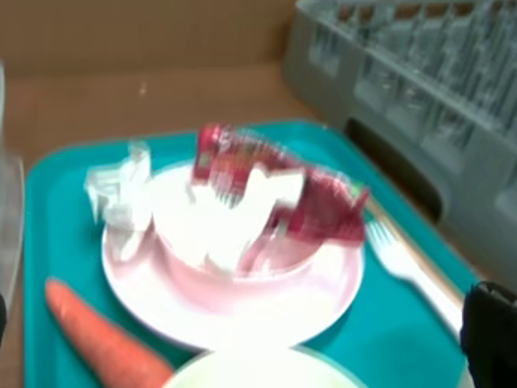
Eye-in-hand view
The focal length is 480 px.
Query: In which direction, leftward or rightward from the camera, would a sideways sweep of the red wrapper located at (324, 217) bring it into contact with the carrot located at (132, 372)?
A) rightward B) leftward
Result: B
Query: If a bug swapped left and right in a detector, which object would it wrongly call the right one, the carrot located at (132, 372) or the red wrapper located at (324, 217)?
A) the red wrapper B) the carrot
Result: B
